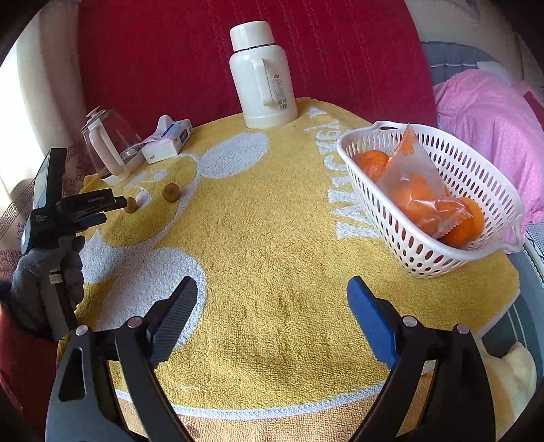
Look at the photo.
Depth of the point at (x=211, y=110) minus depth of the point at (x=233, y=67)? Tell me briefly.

40.8 centimetres more distance.

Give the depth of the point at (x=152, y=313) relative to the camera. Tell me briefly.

Somewhere near 7.7 centimetres.

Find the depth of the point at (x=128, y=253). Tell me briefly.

About 23.1 centimetres from the camera.

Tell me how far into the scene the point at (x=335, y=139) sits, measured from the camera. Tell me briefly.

31.1 centimetres or so.

